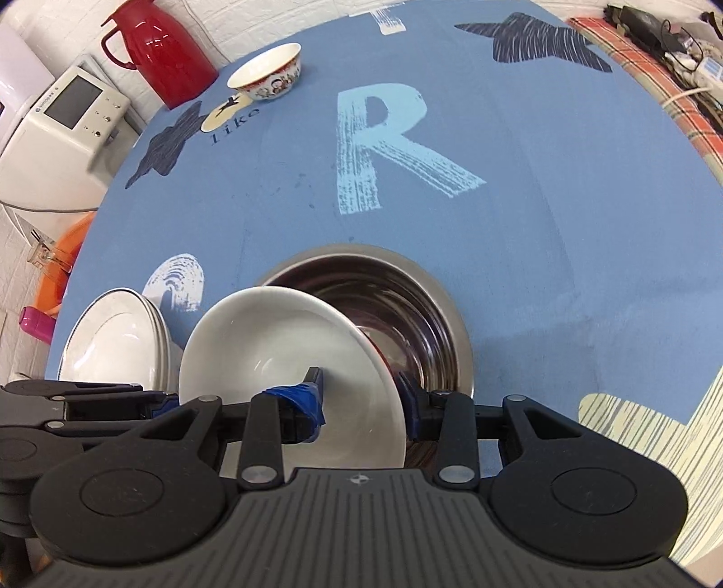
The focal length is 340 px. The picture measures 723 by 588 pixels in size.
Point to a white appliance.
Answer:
[59,126]

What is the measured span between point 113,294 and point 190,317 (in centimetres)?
8.5

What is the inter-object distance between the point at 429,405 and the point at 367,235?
0.162 meters

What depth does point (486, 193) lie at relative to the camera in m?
0.225

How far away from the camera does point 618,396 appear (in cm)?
14.3

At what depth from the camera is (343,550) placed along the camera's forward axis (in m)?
0.039

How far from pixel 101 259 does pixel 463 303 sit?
482 millimetres

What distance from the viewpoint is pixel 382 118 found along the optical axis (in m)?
0.298

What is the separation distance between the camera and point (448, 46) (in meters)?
0.338

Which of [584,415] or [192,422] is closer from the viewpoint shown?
[192,422]

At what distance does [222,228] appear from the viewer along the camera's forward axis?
0.986ft

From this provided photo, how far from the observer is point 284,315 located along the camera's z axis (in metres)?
0.142

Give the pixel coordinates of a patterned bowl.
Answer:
(270, 75)

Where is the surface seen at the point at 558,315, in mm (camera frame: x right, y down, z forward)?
(115, 12, 174)

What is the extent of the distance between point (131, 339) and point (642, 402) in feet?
1.292

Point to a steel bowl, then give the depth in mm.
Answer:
[406,298], 152 mm

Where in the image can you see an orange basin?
(50, 290)

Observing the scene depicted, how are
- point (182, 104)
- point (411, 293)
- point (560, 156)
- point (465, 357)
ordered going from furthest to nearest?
point (182, 104) > point (560, 156) > point (411, 293) > point (465, 357)

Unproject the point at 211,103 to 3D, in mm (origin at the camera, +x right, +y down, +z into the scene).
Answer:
(-269, -339, 484)

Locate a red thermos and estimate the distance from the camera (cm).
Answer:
(158,49), 43.7 cm

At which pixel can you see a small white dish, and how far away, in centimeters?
[289,357], 15.6 centimeters

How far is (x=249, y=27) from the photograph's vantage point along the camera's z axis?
0.518m

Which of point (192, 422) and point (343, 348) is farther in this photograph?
point (343, 348)
